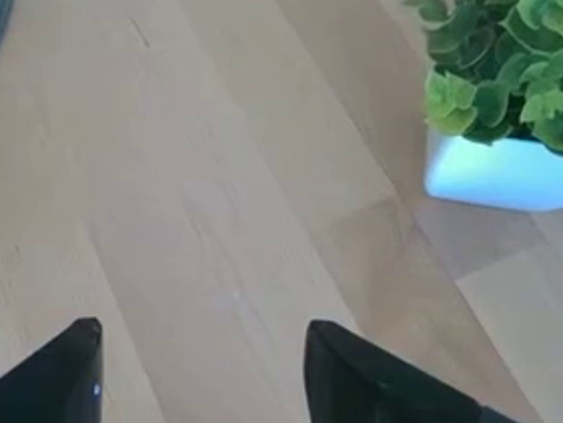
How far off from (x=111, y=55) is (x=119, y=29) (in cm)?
1.7

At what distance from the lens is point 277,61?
34.2cm

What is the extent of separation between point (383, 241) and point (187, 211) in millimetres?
89

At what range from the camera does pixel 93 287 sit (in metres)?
0.28

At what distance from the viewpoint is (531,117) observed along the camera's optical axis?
0.22 meters

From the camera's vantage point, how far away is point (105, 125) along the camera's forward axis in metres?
0.32

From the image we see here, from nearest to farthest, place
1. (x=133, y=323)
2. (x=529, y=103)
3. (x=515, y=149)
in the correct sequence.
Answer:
(x=529, y=103), (x=515, y=149), (x=133, y=323)

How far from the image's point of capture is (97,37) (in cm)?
34.1

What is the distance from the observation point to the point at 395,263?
301 millimetres

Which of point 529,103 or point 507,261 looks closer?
point 529,103

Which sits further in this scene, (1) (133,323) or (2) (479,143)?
(1) (133,323)

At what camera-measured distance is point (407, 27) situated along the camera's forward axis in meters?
0.36

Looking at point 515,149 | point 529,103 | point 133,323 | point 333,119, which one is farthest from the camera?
point 333,119

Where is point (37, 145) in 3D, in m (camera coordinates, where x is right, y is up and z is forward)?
(-0.122, 0.034, 0.312)

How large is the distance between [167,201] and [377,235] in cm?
9.7

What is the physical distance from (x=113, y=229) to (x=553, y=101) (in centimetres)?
18.1

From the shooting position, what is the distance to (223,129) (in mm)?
323

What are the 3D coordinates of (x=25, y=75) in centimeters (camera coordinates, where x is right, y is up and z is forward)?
(-13.4, 7.2, 32.8)

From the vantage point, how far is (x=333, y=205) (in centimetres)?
31.1

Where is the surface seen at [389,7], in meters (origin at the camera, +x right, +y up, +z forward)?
(0.053, 0.105, 0.360)

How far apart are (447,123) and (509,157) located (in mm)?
32

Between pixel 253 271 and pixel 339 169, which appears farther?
pixel 339 169

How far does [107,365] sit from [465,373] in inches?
5.87
